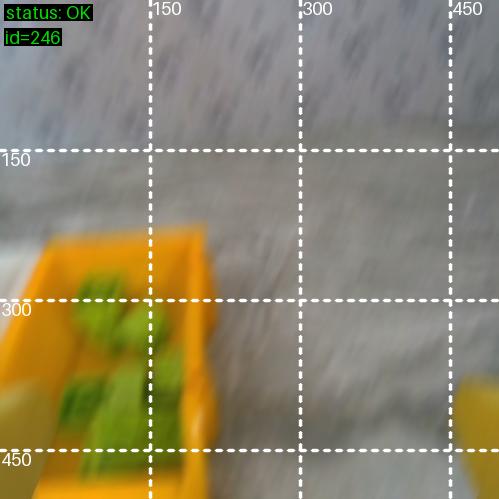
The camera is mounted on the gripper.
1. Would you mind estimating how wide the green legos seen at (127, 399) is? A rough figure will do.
3 cm
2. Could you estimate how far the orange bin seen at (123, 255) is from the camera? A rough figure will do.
30 cm
